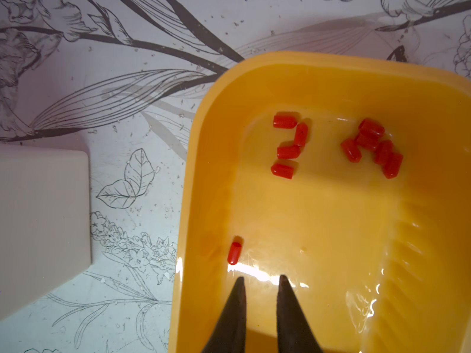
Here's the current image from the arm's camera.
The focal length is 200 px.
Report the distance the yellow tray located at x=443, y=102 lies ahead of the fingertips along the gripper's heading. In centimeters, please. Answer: 4.8 centimeters
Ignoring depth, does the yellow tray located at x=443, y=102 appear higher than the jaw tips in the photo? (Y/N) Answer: Y
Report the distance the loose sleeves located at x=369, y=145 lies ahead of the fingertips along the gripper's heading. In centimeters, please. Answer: 8.6 centimeters
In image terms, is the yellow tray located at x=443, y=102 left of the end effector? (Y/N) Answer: N
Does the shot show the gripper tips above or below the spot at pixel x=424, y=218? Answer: below
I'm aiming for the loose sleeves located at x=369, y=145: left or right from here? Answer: right
